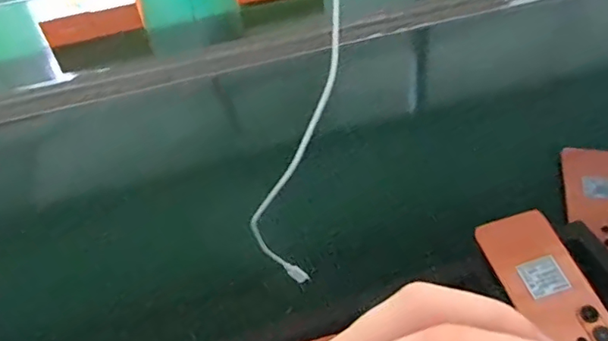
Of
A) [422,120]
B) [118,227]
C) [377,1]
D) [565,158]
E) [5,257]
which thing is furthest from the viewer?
[422,120]

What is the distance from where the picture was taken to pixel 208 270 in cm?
105.9

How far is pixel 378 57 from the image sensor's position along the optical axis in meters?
1.673

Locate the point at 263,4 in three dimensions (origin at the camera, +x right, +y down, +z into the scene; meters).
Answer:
(-0.090, -0.371, 1.177)

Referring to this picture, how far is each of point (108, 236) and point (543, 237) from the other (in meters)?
0.782

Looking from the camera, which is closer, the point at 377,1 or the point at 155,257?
the point at 155,257

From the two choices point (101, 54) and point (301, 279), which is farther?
point (101, 54)

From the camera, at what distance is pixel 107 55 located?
109.3cm

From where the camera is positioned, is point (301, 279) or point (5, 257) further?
point (5, 257)

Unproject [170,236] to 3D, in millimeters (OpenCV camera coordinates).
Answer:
(-267, 133, 1058)

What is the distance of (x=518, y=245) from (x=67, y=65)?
0.934 meters

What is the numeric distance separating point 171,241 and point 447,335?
0.992 metres

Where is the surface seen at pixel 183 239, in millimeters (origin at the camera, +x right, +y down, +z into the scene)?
(-243, 140, 1061)

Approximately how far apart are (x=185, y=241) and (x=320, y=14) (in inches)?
23.09

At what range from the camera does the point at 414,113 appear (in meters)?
1.757

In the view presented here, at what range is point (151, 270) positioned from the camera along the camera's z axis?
1027mm

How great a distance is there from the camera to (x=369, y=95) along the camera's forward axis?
5.760ft

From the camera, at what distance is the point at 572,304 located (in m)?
0.474

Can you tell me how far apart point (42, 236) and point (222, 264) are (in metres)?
0.335

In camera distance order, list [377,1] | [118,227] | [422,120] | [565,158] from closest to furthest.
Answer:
[565,158], [118,227], [377,1], [422,120]

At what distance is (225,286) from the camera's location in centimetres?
107.0

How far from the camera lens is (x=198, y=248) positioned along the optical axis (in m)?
1.055

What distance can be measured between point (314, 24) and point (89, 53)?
489 mm
